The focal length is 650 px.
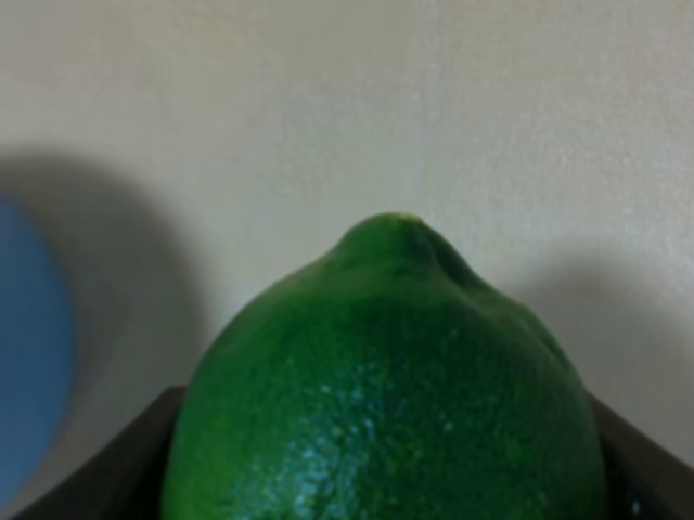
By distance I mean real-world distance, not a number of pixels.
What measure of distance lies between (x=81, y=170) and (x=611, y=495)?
159 mm

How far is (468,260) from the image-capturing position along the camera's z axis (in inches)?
6.86

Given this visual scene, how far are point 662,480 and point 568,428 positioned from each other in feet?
0.041

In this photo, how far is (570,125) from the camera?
172 millimetres

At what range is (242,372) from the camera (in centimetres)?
7.9

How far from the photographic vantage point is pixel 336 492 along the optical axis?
6.9 centimetres

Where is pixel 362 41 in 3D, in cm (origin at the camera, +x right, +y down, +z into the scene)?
(0.5, -6.0, 17.8)

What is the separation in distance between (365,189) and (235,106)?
0.043 meters

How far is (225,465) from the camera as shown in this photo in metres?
0.075

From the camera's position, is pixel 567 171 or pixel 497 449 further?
pixel 567 171

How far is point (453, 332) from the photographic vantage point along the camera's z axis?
76mm

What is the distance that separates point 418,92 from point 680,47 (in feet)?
0.221

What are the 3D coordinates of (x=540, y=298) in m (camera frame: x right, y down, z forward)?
(0.051, 0.009, 0.172)

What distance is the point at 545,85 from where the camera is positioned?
17.3cm

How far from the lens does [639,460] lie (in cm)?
8.3

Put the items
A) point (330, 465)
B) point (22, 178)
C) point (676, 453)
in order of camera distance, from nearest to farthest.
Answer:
point (330, 465)
point (676, 453)
point (22, 178)

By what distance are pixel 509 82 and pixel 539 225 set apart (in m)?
0.039

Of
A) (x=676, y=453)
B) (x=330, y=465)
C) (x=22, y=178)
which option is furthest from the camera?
(x=22, y=178)

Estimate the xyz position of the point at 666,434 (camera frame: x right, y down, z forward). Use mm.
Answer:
(82, 43, 168)

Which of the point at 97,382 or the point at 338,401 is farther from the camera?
the point at 97,382

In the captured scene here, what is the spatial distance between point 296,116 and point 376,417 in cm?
12.5

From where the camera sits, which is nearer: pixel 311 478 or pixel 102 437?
pixel 311 478

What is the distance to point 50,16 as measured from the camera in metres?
0.189
